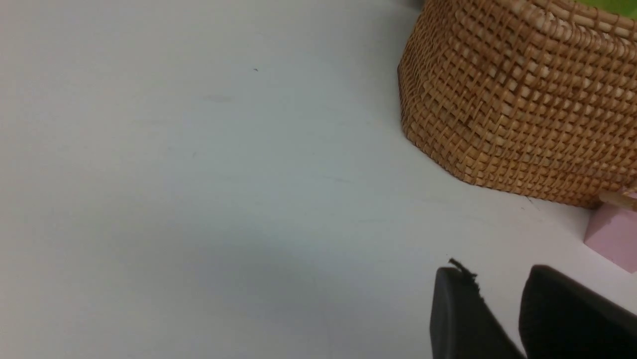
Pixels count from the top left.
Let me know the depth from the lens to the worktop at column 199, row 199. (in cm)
Approximately 24 cm
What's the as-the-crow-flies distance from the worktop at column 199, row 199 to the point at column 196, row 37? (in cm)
Approximately 16 cm
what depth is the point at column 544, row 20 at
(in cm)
Approximately 23 cm
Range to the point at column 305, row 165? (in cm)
Approximately 28 cm
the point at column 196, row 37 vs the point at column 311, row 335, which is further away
The point at column 196, row 37
